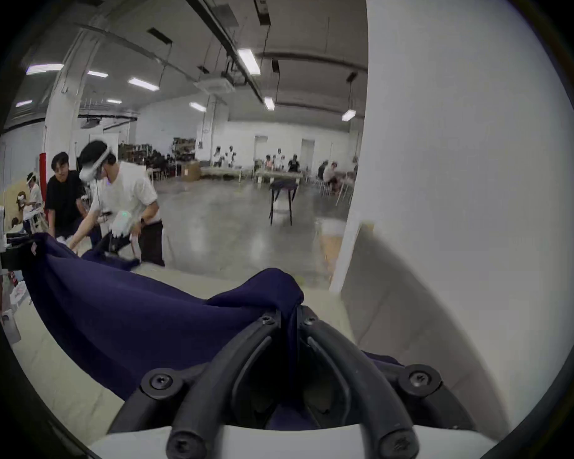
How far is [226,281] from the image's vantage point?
2.726 feet

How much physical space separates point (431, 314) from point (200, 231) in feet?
9.213

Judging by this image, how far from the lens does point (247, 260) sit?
1.997 metres

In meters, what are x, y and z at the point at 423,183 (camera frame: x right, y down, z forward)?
(0.451, -0.156, 0.462)

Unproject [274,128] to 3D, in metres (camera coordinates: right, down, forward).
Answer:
(-0.593, -4.532, 7.115)

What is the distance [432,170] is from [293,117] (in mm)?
8155

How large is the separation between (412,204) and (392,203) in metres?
0.138

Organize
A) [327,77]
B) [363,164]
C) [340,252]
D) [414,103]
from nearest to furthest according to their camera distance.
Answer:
[414,103], [363,164], [340,252], [327,77]

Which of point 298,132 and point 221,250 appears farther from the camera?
point 298,132

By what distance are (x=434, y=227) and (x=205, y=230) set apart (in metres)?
2.756

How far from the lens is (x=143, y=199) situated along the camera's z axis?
877mm

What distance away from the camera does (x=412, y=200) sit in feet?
1.715

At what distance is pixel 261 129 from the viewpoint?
7.123 m

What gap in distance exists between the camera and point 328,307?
28.97 inches

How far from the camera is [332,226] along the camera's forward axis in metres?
3.090

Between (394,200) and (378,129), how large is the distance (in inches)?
17.19

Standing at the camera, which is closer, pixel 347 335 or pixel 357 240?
pixel 347 335

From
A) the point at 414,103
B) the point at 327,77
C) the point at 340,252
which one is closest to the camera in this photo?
the point at 414,103

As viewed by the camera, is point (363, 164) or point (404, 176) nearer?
point (404, 176)

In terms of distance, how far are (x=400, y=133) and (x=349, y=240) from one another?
747mm

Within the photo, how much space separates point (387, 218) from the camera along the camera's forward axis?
687mm

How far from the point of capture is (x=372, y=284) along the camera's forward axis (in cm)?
52.9

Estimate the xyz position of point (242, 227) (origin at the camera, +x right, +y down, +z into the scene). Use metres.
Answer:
(-0.726, -0.031, 2.800)
